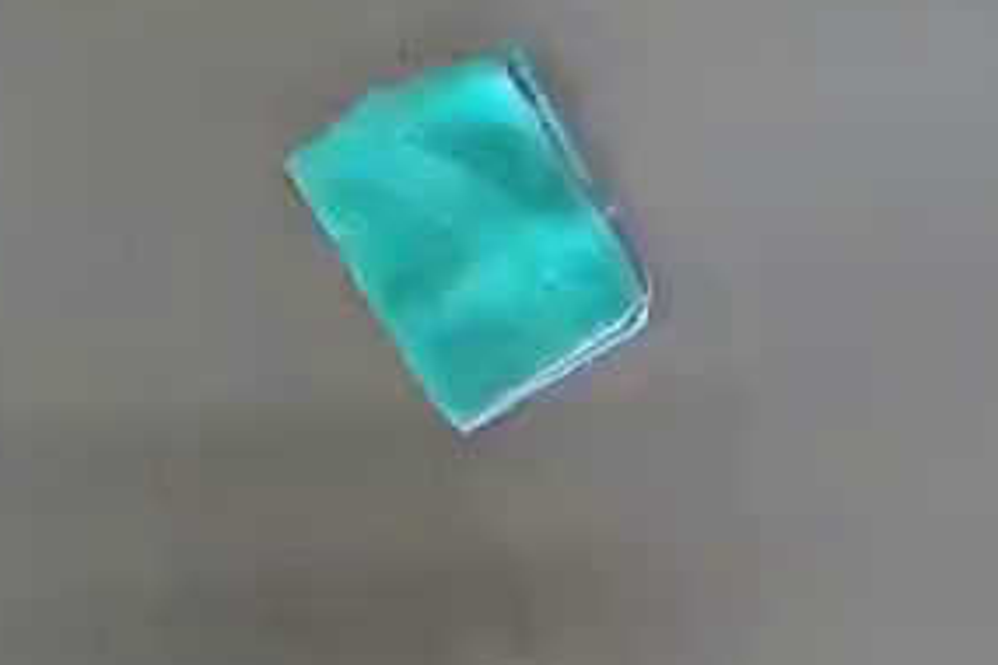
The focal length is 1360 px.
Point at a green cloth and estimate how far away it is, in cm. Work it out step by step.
Location: (463, 236)
Endpoints: (387, 84), (560, 380)
Size in the image = √((560 − 387)² + (380 − 84)²) = 343 px
True size ≈ 15.2 cm
Depth = focal length × true size / size in the image = 1360 × 15.2 / 343 = 60.3 cm
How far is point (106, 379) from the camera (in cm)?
62.8
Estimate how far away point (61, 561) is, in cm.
63.5
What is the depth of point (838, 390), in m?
0.621
